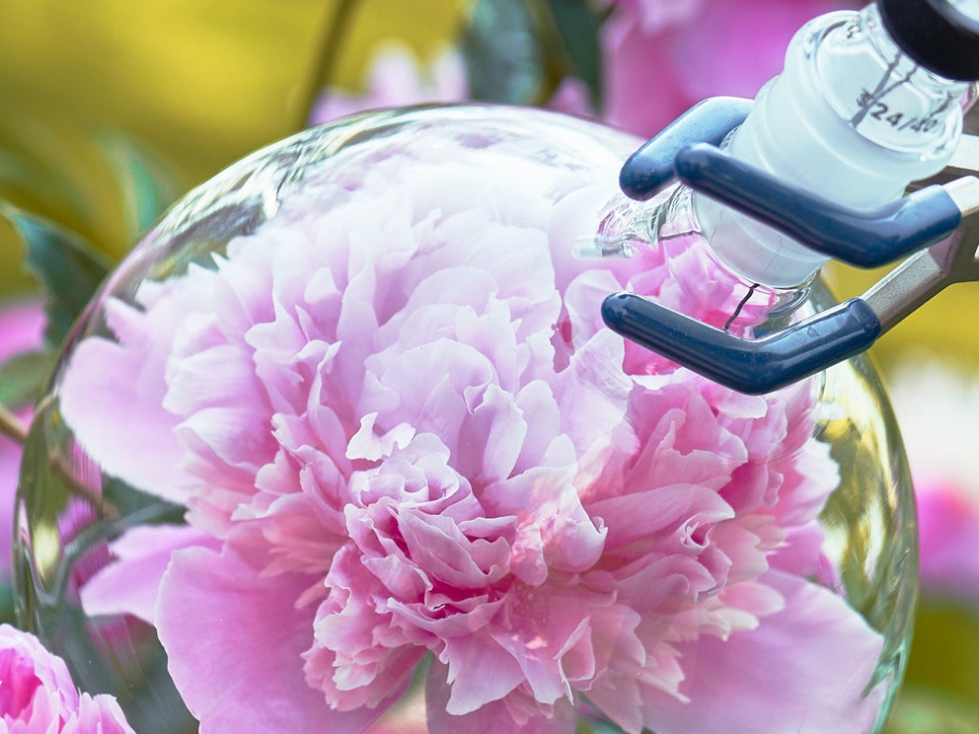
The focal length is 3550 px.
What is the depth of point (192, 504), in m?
0.59
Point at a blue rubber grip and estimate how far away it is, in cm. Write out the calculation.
Position in the image: (817, 212)
Opposite edges: (674, 168), (947, 237)
Apparent size = √((947 - 674)² + (237 - 168)²) = 282 px
Real size ≈ 4.3 cm
Distance from the camera = focal length × real size / apparent size = 3550 × 4.3 / 282 = 54.1 cm
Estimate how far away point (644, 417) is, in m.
0.57
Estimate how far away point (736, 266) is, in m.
0.57
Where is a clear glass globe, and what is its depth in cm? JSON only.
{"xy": [467, 557], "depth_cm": 56.3}
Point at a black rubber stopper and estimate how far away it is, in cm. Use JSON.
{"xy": [945, 22], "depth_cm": 53.5}
